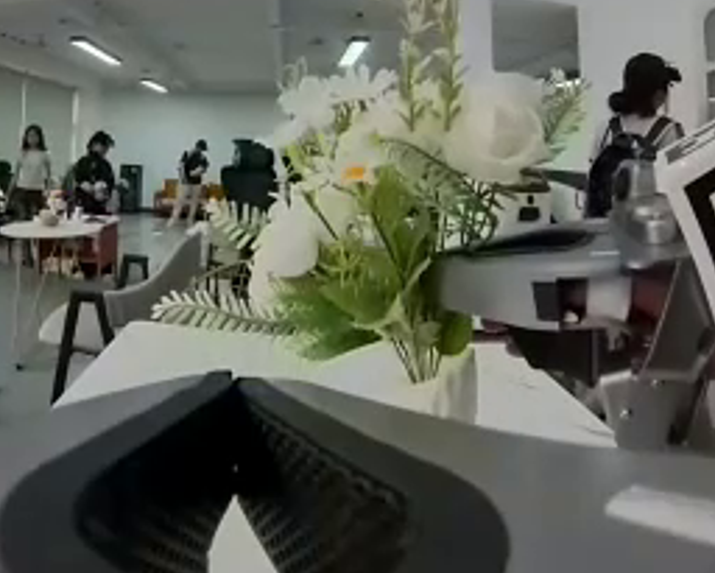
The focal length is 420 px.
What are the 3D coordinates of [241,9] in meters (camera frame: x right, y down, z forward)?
(-0.996, -2.625, 3.333)

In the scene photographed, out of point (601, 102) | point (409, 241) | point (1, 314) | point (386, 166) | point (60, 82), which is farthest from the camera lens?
point (60, 82)

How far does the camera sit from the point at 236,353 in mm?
709

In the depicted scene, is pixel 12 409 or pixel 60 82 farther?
pixel 60 82

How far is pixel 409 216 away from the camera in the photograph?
21.9 centimetres

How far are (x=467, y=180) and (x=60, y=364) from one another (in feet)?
4.725

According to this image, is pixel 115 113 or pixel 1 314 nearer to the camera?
pixel 1 314

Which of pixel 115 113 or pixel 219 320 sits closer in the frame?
pixel 219 320

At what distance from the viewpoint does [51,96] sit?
448.2cm

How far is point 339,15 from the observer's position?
3.584 m

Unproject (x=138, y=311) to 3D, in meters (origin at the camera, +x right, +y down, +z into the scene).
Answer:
(-0.643, 0.101, 1.166)

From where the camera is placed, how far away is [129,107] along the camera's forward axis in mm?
4998

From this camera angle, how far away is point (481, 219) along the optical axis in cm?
22.7

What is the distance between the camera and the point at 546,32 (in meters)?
3.754

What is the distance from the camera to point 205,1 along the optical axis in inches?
122.08

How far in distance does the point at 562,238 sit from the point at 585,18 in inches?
140.15

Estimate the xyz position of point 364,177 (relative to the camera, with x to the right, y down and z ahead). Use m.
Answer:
(0.005, -0.052, 0.202)

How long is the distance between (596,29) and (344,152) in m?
3.496

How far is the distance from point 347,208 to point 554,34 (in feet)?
15.758

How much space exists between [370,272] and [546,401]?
0.559 metres

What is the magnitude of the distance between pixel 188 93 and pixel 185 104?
17.0cm

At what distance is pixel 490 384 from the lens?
0.739 meters

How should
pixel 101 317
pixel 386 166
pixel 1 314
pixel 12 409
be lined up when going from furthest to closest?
pixel 1 314 → pixel 12 409 → pixel 101 317 → pixel 386 166
